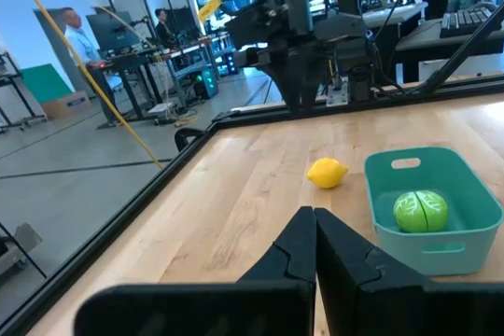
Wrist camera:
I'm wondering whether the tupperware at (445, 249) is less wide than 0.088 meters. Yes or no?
no
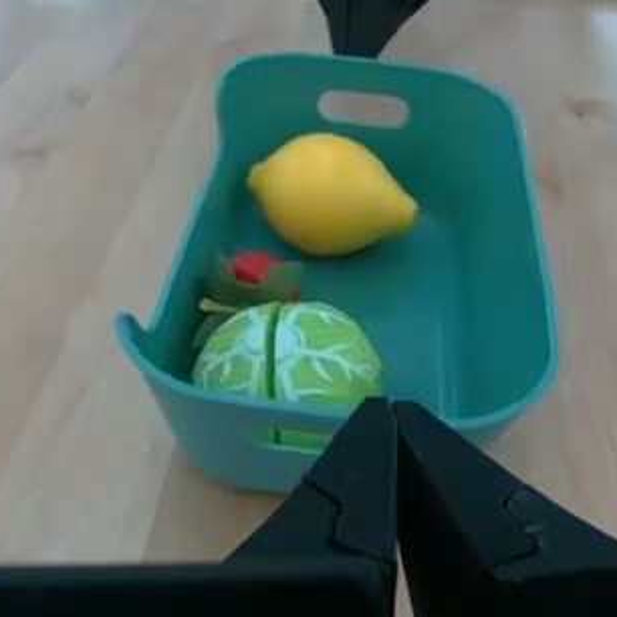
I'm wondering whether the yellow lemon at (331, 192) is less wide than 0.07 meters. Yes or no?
yes
